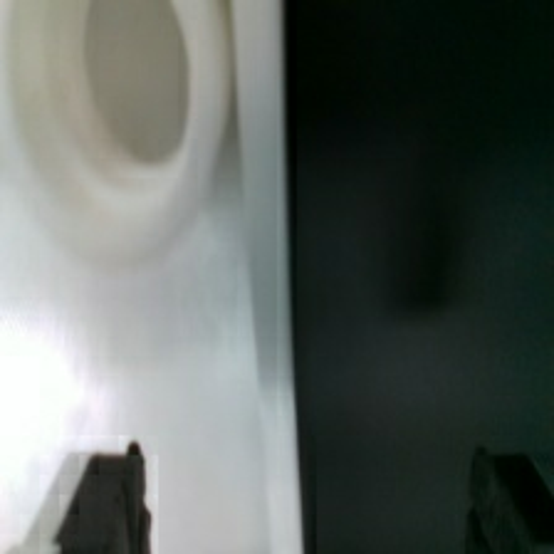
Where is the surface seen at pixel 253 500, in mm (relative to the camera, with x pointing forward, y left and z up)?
(127, 9, -42)

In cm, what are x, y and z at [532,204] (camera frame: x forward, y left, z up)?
(10.8, -7.0, 1.1)

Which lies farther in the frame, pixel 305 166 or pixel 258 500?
pixel 258 500

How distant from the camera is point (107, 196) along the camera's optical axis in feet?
0.336

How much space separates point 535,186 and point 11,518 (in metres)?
0.167

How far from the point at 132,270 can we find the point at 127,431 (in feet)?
0.102

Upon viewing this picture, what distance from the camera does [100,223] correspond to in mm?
104

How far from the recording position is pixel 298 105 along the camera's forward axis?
0.101m

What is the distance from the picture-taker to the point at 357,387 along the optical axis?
0.394 feet

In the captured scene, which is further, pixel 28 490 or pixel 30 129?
pixel 28 490

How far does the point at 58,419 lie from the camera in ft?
0.388

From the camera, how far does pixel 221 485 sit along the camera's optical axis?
12.6 centimetres

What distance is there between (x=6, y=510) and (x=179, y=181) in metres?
0.085

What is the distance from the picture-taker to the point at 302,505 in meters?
0.130

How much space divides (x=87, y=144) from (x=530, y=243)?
0.121 metres

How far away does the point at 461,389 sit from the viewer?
121mm

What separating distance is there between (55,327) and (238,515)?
0.210 ft

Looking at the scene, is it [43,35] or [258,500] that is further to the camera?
[258,500]

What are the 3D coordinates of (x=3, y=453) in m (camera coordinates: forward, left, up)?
(0.119, 0.084, -0.031)

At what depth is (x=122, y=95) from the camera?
98 millimetres

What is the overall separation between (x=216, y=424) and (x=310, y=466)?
0.031 m
